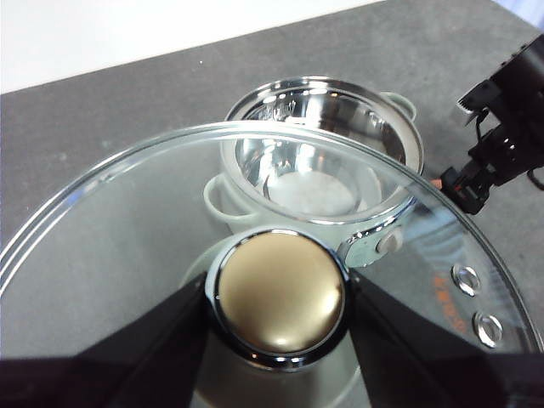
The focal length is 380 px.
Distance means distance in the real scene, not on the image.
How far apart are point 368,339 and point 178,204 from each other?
1.301ft

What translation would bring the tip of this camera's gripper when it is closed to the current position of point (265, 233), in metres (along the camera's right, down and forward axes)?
(-0.004, -0.018, -0.015)

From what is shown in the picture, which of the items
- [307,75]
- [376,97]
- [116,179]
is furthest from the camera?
[307,75]

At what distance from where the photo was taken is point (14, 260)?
0.153 metres

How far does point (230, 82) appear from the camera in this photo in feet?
2.359

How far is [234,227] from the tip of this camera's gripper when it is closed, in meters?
0.279

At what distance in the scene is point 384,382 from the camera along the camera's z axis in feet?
0.306

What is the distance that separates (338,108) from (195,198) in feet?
0.769

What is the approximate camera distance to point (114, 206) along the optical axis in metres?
0.485

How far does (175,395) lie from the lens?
9.3 cm

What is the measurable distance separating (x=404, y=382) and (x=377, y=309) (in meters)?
0.020

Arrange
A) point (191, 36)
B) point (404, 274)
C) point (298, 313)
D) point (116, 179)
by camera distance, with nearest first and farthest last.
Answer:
point (298, 313), point (116, 179), point (404, 274), point (191, 36)

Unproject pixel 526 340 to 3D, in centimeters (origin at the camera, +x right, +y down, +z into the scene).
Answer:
(10.1, 5.6, 15.8)

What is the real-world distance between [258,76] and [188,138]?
0.576m

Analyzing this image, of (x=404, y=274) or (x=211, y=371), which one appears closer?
(x=211, y=371)

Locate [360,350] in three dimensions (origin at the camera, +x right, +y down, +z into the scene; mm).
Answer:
(23, 41, 108)

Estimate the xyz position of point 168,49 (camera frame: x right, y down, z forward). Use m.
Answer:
(-0.224, -0.317, 0.793)

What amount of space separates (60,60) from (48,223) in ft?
2.246

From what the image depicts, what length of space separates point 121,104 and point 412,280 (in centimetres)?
56.7

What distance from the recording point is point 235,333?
0.099 metres

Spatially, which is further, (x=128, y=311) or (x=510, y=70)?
(x=128, y=311)

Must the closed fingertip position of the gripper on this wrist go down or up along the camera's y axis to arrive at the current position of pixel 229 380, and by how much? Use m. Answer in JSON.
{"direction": "down", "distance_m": 0.024}

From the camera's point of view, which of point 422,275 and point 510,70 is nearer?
point 510,70

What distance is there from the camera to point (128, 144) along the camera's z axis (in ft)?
2.087

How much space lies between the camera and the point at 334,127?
0.547m

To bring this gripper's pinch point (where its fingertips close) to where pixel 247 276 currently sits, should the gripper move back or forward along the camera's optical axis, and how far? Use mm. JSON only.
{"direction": "back", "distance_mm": 24}

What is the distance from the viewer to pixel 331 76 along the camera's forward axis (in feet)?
2.436
